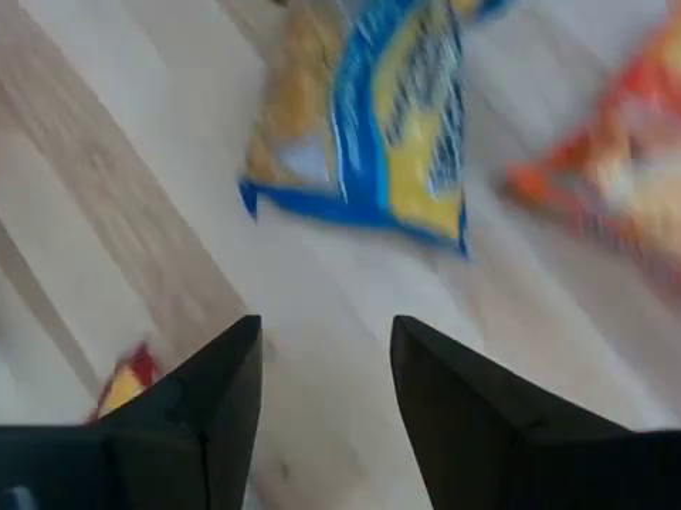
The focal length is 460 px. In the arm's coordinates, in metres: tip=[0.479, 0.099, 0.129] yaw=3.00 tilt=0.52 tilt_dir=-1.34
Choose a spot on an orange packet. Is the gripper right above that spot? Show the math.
Orange packet: pixel (634, 182)
Going straight down, the gripper lands at: (358, 324)
Gap right in the picture ≈ 0.119 m
Gap up in the picture ≈ 0.060 m
Picture right, in the arm's axes = (cos(yaw), sin(yaw)) = (cos(3.00), sin(3.00)) = (-0.990, 0.141)
Picture up, in the arm's axes = (-sin(yaw), cos(yaw)) = (-0.141, -0.990)
Move = gap right × picture right + gap up × picture up = 0.119 × (-0.990, 0.141) + 0.060 × (-0.141, -0.990) = (-0.126, -0.043) m
New position = tip + move = (0.479, 0.099) + (-0.126, -0.043) = (0.353, 0.056) m
Length of the move = √((-0.126)² + (-0.043)²) = 0.133 m
Lined up (within 0.02 m)? 0.133 ≥ 0.02, so no
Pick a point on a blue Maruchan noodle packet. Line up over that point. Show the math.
Blue Maruchan noodle packet: pixel (356, 139)
Going straight down, the gripper lands at: (358, 324)
Gap right in the picture ≈ 0.003 m
Gap up in the picture ≈ 0.081 m
Picture right, in the arm's axes = (cos(yaw), sin(yaw)) = (cos(3.00), sin(3.00)) = (-0.990, 0.141)
Picture up, in the arm's axes = (-sin(yaw), cos(yaw)) = (-0.141, -0.990)
Move = gap right × picture right + gap up × picture up = 0.003 × (-0.990, 0.141) + 0.081 × (-0.141, -0.990) = (-0.014, -0.080) m
New position = tip + move = (0.479, 0.099) + (-0.014, -0.080) = (0.465, 0.019) m
Length of the move = √((-0.014)² + (-0.080)²) = 0.081 m
Already lined up (within 0.02 m)? 0.081 ≥ 0.02, so no
